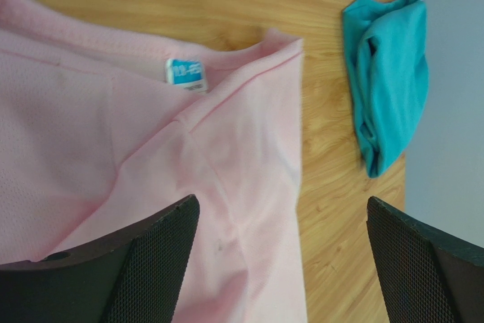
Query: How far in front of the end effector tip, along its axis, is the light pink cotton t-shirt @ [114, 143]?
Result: Looks like 24 millimeters.
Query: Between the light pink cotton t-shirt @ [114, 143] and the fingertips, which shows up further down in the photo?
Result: The fingertips are further down in the photo.
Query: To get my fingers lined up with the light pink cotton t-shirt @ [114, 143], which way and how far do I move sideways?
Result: It's 87 millimeters left.
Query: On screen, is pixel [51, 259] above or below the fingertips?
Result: Pixel [51, 259] appears below the fingertips in the image.
